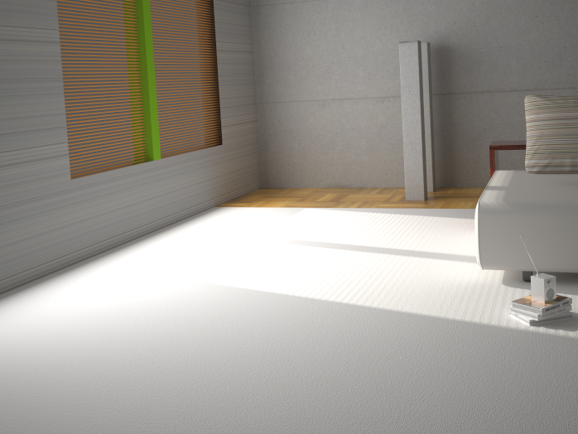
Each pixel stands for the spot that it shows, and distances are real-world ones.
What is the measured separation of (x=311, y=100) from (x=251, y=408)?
6.28 metres

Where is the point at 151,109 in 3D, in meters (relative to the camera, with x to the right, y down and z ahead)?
(-1.30, -1.01, 6.83)

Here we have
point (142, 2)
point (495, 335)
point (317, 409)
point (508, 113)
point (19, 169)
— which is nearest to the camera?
point (317, 409)

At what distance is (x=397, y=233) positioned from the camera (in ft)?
20.5

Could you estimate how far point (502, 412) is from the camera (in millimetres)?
2960

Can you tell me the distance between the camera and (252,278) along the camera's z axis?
5.11 m

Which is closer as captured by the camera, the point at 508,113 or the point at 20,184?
the point at 20,184

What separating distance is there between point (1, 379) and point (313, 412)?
5.10ft

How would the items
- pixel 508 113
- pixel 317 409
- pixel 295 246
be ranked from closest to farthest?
pixel 317 409 → pixel 295 246 → pixel 508 113

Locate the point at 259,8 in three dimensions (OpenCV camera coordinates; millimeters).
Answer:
(-369, -2608, 8973)

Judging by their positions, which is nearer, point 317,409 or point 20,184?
point 317,409

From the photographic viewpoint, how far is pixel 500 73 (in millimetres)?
8153

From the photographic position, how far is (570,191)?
188 inches

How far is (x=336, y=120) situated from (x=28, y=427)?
6.41 m

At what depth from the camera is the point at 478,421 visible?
2891 millimetres

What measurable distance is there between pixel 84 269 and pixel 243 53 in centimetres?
412

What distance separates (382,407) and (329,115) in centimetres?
621

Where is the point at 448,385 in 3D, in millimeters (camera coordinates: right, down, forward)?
(681, 714, 3227)

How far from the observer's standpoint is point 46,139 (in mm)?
5442

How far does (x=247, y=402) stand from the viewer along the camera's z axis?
3.17m

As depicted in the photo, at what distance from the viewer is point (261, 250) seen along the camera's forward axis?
19.5 feet

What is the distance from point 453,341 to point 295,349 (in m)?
0.79

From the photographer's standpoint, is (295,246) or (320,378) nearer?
(320,378)
